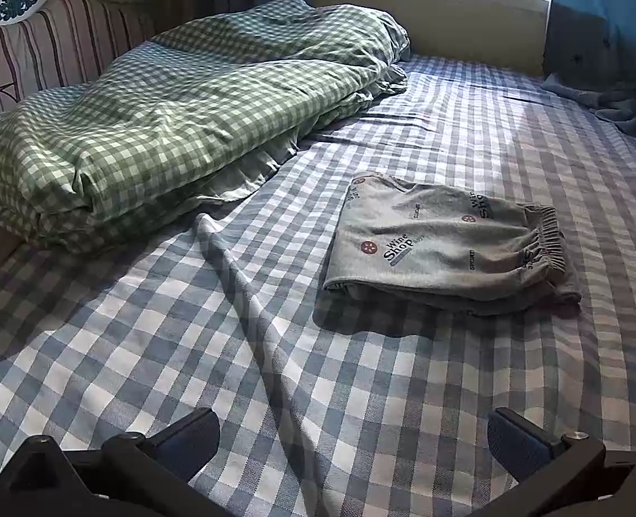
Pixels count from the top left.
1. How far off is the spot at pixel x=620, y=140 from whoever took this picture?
Maybe 75.3 cm.
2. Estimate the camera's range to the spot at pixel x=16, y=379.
Approximately 33.3 cm.
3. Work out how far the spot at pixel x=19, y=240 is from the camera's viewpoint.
51.7 cm or so.
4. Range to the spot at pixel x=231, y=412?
31.1 cm, roughly.
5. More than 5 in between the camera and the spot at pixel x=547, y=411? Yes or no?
yes
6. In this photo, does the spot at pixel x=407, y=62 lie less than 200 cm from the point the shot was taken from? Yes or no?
yes
